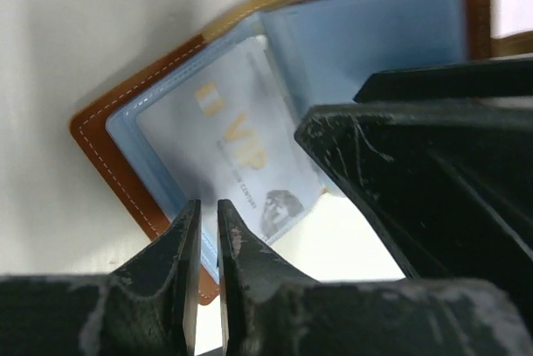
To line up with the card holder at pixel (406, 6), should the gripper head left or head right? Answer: Right.
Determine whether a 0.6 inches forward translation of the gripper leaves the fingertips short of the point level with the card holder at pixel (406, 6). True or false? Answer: True.
